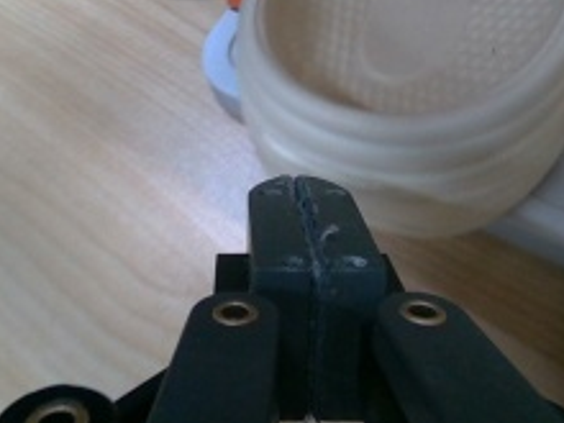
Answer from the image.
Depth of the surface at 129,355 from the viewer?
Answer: 16.5 cm
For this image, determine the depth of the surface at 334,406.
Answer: 8.1 cm
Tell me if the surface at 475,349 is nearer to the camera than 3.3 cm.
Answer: no
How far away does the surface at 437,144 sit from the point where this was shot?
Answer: 9.7 cm
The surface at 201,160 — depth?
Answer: 18.7 cm
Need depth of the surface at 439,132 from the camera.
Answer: 9.6 cm
